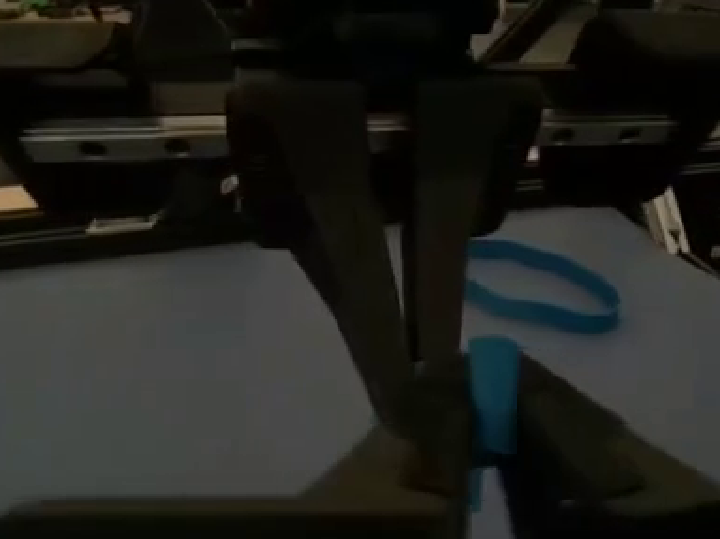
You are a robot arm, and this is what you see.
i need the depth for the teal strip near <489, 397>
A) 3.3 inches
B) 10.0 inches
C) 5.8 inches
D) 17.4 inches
A)
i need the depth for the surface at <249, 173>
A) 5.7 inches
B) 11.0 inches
A)
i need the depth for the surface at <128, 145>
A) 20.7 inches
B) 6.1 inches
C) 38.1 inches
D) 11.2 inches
B)
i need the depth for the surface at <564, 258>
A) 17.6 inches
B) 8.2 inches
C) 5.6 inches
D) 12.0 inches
A)
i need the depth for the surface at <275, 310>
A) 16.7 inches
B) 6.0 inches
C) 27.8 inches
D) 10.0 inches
A)
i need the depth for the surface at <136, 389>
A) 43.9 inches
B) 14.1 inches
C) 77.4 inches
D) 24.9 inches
B)
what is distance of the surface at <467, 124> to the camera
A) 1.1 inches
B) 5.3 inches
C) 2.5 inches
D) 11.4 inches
B)
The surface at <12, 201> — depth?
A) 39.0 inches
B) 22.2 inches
B)
